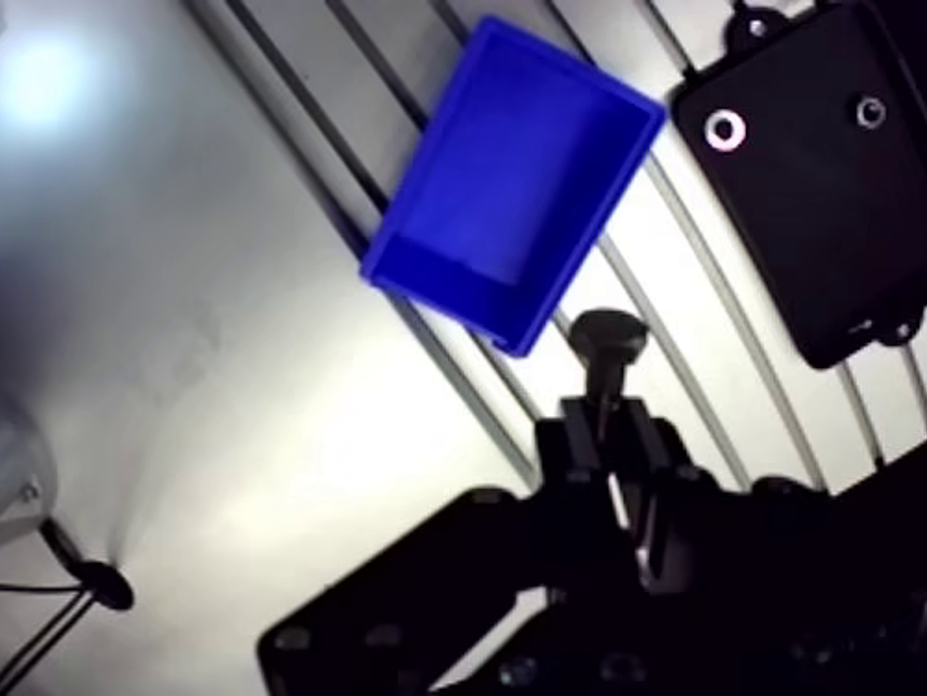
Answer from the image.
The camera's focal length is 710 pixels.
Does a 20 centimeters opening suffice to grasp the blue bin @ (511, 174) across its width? yes
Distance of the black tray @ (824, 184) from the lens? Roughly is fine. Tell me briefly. 39 centimeters from the camera.
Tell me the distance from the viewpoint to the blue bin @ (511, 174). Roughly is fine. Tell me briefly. Estimated at 42 centimeters.
